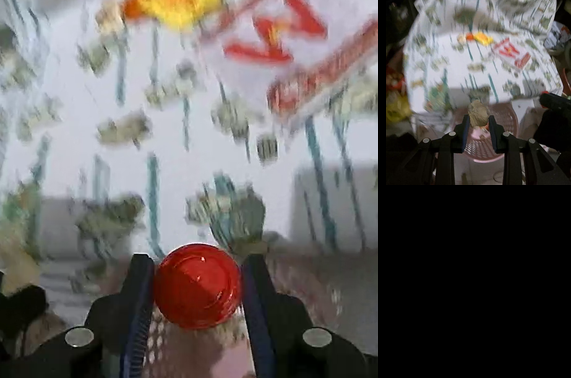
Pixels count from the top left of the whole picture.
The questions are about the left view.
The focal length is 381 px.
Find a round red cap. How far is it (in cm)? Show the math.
Position in the image: (196, 286)
Endpoints: (197, 243), (197, 330)
Size in pixels = 330 - 243 = 87 px
Real size ≈ 3.0 cm
Distance from the camera = focal length × real size / size in pixels = 381 × 3.0 / 87 = 13.1 cm
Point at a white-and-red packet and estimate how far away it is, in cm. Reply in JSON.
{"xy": [297, 47], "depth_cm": 25.0}
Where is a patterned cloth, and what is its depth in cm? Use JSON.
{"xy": [322, 134], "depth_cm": 22.2}
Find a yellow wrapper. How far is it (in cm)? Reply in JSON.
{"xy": [183, 2], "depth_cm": 30.1}
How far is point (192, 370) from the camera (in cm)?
48.9
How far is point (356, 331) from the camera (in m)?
0.452
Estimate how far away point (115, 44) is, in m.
0.321
